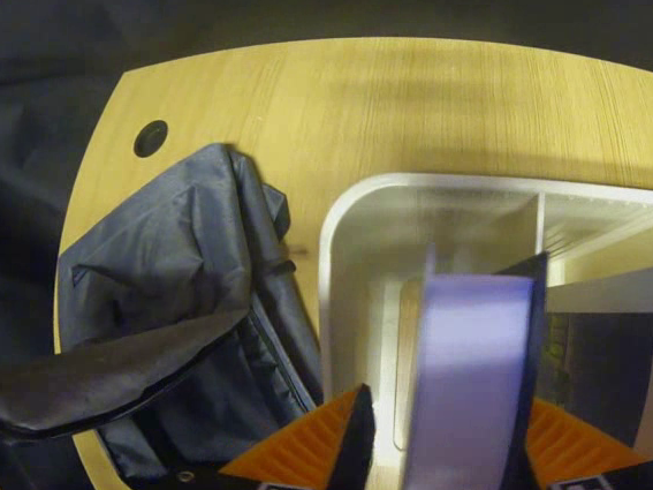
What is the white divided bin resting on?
A light wood-grain tabletop
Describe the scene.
A gripper with orange, ridged fingers holds a pale, blurry box-like object over a white bin with compartments. The bin sits on a light wood-grain table beside a dark blue-grey fabric bag. The area around the table is dark.
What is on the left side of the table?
A dark blue-grey fabric bag or case
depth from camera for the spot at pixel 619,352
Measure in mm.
102 millimetres
